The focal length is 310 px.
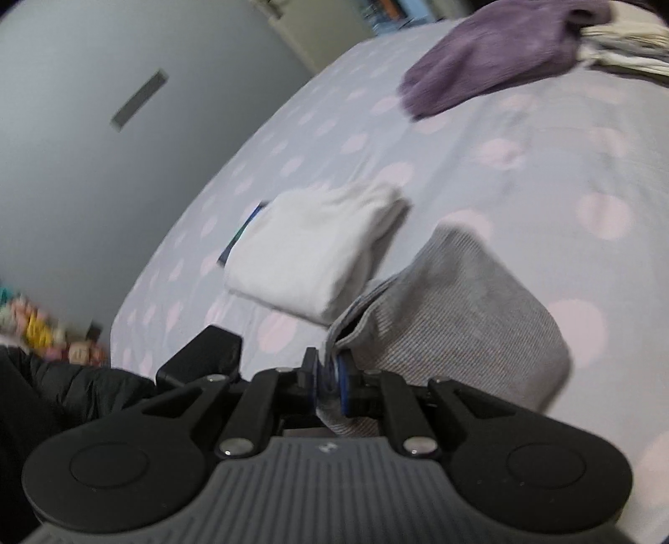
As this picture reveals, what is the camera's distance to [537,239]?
285 mm

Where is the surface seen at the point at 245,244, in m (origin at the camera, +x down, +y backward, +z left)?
(-0.070, -0.543, 0.153)

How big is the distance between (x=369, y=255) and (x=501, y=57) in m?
0.464

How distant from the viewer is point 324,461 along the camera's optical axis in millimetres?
54

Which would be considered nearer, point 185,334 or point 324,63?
point 185,334

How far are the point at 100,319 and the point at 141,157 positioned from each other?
3.338 ft

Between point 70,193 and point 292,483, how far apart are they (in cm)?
196.8

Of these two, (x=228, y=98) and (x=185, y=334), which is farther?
(x=228, y=98)

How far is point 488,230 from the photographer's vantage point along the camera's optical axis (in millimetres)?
328

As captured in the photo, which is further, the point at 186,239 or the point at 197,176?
the point at 197,176

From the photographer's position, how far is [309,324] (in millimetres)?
415

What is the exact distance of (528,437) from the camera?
2.12 inches

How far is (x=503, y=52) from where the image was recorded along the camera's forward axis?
399 mm

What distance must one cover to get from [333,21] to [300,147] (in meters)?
1.611

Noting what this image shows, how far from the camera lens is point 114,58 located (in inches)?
42.66

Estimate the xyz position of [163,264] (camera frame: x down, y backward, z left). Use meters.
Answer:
(-0.060, -0.889, 0.530)

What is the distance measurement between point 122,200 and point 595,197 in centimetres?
193.9

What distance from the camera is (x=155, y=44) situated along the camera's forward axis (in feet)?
3.852

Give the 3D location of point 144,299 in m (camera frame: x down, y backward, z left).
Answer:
(0.049, -0.851, 0.581)

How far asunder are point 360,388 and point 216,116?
1.901 m

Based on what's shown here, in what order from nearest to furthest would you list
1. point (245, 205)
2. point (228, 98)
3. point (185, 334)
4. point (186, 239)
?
point (185, 334), point (245, 205), point (186, 239), point (228, 98)

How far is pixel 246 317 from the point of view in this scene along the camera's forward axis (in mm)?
497

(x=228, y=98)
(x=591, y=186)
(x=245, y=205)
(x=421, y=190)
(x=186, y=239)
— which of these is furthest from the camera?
(x=228, y=98)
